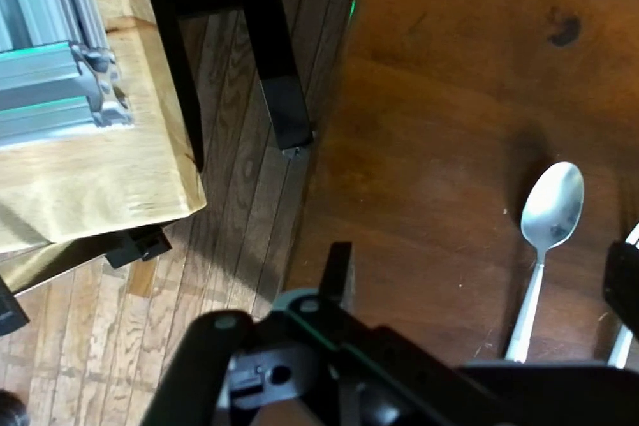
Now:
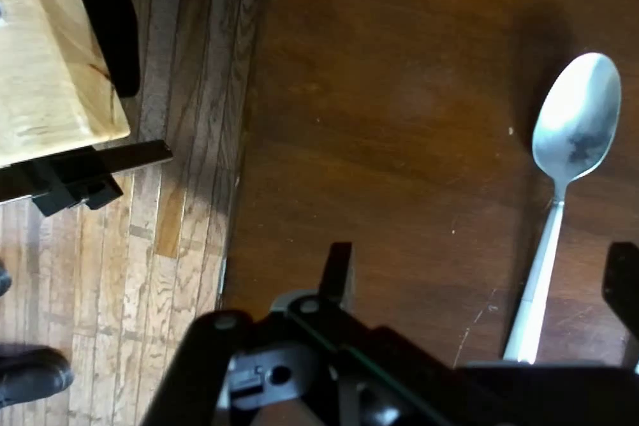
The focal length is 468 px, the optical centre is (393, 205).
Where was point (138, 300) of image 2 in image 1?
[106, 340]
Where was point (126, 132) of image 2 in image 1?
[204, 204]
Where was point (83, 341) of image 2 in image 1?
[43, 383]
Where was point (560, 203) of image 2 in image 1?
[540, 265]
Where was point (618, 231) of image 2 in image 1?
[582, 285]
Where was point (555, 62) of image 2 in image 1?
[537, 165]
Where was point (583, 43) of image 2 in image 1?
[556, 151]
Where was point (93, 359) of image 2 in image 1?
[51, 402]
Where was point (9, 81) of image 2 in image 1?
[128, 168]
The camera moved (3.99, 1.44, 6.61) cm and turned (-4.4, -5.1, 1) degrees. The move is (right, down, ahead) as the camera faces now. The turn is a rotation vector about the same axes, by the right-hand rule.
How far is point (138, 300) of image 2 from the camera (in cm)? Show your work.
Same point in image 1: (106, 340)
Lens distortion: small
Without the rotation = (106, 340) rotated by (4.4, 5.1, -1) degrees = (167, 301)
Disparity in x = 167 - 138 = 29 px
Pixels from centre = 167 - 393 = -226 px
Depth = (focal length * move right - pixels from centre * move ahead) / disparity = (468 * 3.99 - (-226) * 6.61) / 29 = (1867.32 - (-1493.86)) / 29 = 3361.18 / 29 = 115.9 cm
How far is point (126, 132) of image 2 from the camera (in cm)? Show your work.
Same point in image 1: (204, 204)
Lens distortion: small
Without the rotation = (204, 204) rotated by (4.4, 5.1, -1) degrees = (250, 171)
Disparity in x = 250 - 126 = 124 px
Pixels from centre = 250 - 393 = -143 px
Depth = (focal length * move right - pixels from centre * move ahead) / disparity = (468 * 3.99 - (-143) * 6.61) / 124 = (1867.32 - (-945.23)) / 124 = 2812.55 / 124 = 22.7 cm
